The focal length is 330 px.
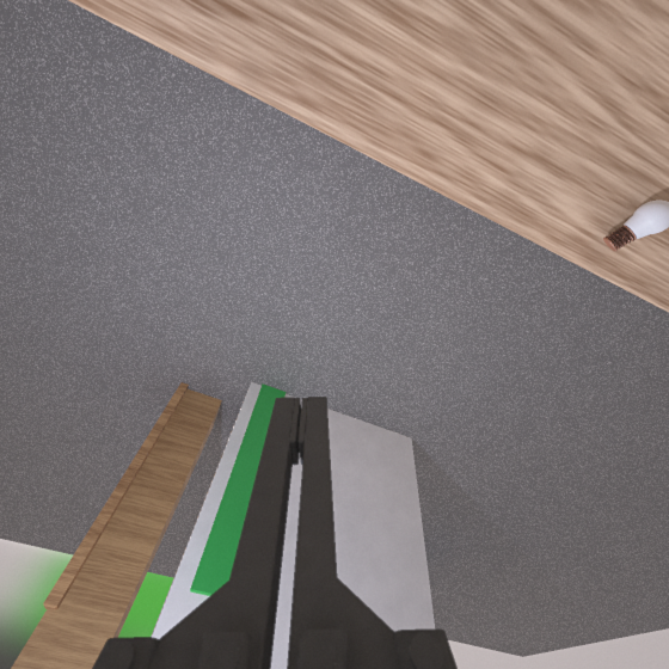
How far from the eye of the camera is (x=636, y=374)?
1.30m

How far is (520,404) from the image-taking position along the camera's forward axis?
145.7 centimetres

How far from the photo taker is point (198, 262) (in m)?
1.16

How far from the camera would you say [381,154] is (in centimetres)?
23.4

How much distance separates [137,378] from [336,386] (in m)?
0.94

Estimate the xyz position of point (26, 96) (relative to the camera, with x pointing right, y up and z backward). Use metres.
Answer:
(-0.836, 0.648, -0.895)

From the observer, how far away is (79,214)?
1087 millimetres

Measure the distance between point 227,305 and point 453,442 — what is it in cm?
126.6

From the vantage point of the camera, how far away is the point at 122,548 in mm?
1055

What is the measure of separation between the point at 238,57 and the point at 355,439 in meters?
1.46

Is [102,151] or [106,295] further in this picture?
[106,295]

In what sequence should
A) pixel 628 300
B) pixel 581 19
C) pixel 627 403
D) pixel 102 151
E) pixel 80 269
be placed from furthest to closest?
pixel 627 403, pixel 80 269, pixel 628 300, pixel 102 151, pixel 581 19

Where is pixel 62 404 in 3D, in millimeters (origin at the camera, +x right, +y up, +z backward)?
(-1423, -366, -1725)

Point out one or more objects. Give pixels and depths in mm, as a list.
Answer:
- bulb [640,225]: 232 mm

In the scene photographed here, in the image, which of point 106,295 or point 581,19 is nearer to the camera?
point 581,19

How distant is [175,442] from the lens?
1.36m

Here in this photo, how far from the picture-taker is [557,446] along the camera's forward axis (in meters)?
1.61

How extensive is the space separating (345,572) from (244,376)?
2.774 ft
